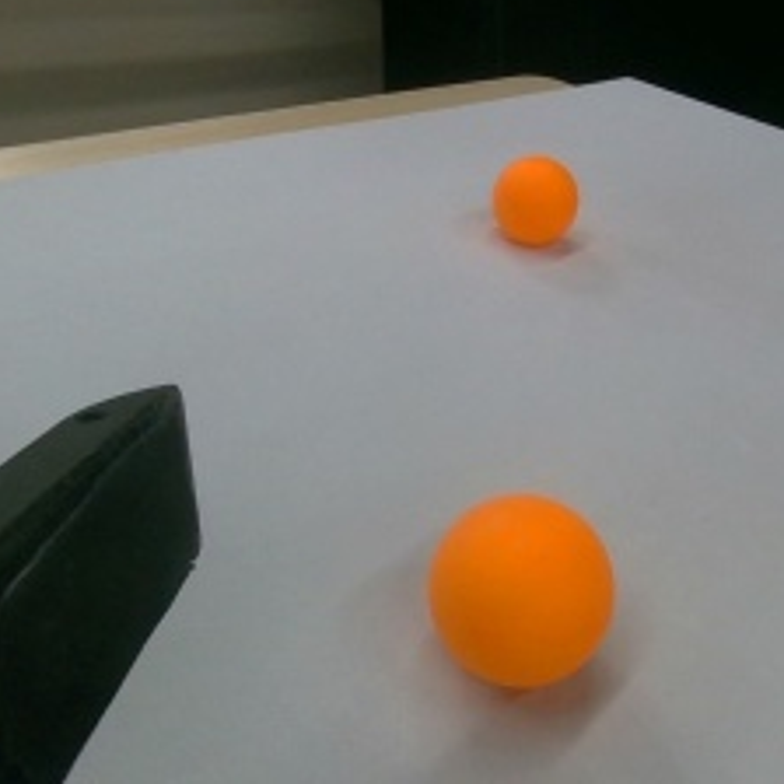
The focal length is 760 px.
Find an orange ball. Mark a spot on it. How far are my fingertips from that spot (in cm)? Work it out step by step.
Where the fingertips would meet: at (545, 414), depth ≈ 11.4 cm
Orange ball: at (523, 572), depth ≈ 15.0 cm
Ahead = object depth − fingertip depth = 15.0 − 11.4 = 3.6 cm
Right of the fingertips ≈ -0.1 cm
Down from the fingertips ≈ 3.4 cm
Distance = √(ahead² + right² + down²) = √(3.6² + (-0.1)² + 3.4²) = 5.0 cm
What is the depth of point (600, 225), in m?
0.386
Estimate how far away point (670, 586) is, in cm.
19.7
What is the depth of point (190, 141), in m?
0.472
